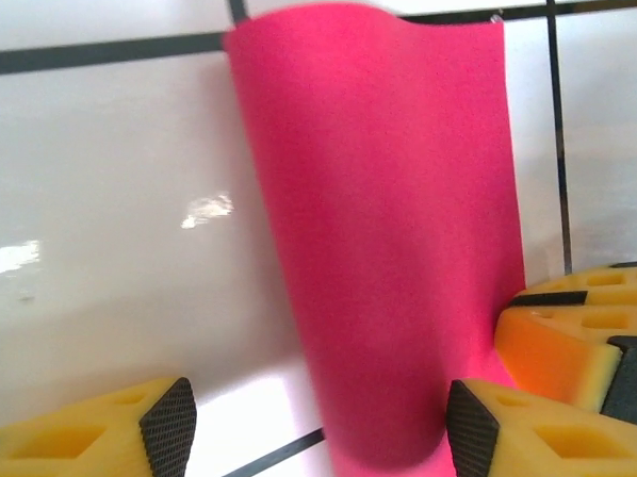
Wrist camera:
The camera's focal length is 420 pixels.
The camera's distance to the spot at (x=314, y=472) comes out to 11.3 cm.
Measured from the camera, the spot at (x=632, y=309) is 10.8 cm away.
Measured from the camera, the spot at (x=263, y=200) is 9.5 cm away.
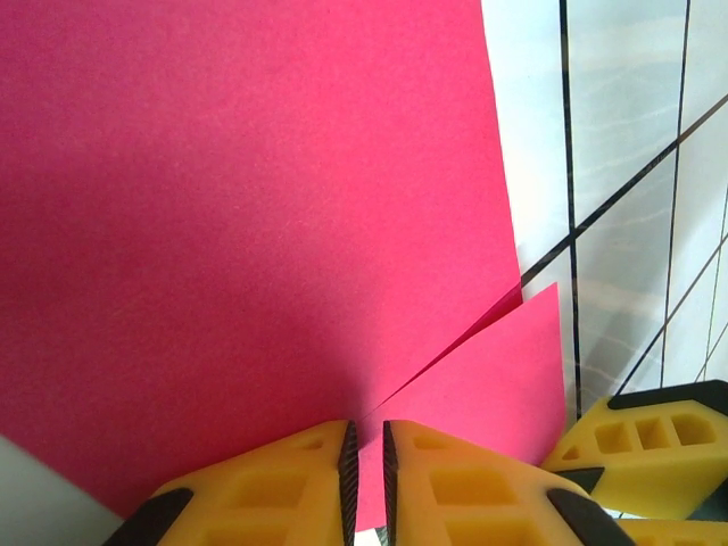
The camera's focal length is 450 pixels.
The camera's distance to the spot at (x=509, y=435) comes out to 13.9 cm.
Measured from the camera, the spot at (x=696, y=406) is 14.6 cm away.
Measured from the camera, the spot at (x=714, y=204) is 26.4 cm away.
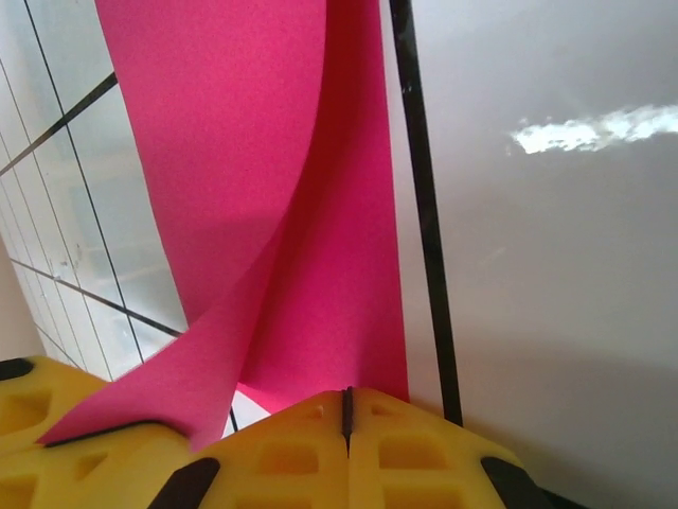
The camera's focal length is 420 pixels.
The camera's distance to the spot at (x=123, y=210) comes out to 18.0 cm.
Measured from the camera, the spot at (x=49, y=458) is 8.2 cm away.
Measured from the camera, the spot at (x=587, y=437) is 6.2 cm away.
